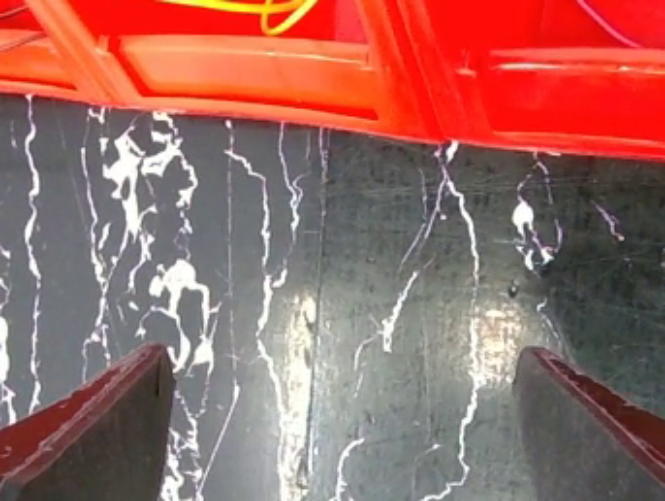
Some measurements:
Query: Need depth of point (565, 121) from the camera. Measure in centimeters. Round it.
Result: Around 17cm.
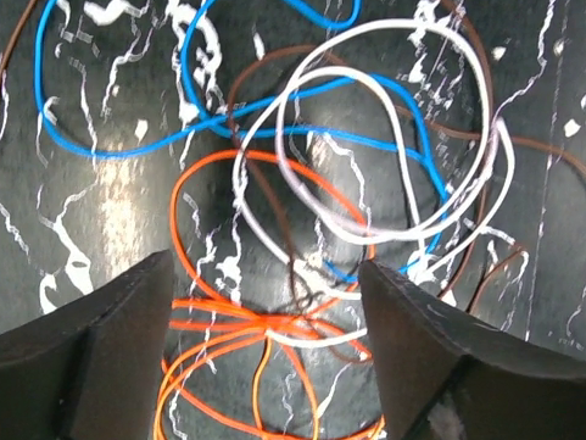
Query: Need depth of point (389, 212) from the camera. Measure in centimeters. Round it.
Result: Around 21cm.
